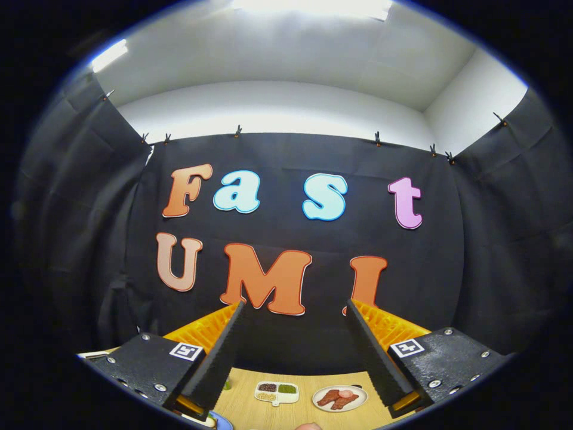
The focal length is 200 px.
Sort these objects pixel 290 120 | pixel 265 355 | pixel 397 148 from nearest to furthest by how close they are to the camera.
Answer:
pixel 265 355
pixel 397 148
pixel 290 120

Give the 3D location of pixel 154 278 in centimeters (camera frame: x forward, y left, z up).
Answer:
(78.9, 68.9, -36.3)

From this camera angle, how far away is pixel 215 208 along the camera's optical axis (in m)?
0.79

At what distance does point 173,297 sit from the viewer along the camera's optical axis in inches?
29.01

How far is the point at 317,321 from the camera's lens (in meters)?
0.59

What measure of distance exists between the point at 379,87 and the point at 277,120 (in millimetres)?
1235

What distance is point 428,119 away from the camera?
1505 millimetres

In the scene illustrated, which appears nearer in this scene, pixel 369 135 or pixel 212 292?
pixel 212 292

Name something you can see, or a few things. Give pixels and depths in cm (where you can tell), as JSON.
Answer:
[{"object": "black cloth wall", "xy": [291, 346], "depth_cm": 58.1}, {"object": "small white divided tray", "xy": [277, 392]}, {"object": "white plate", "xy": [339, 398]}]

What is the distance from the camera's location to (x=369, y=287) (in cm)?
60.1

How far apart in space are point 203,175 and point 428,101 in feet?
7.84

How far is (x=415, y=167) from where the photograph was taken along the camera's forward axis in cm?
84.4

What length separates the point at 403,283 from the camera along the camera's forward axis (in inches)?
23.60

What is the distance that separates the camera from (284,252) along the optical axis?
66.9cm

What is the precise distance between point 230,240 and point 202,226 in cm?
15.6

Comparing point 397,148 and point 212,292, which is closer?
point 212,292

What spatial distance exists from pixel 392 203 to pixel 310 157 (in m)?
0.44

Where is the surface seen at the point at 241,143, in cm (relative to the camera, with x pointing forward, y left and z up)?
(94.3, 23.8, 43.1)
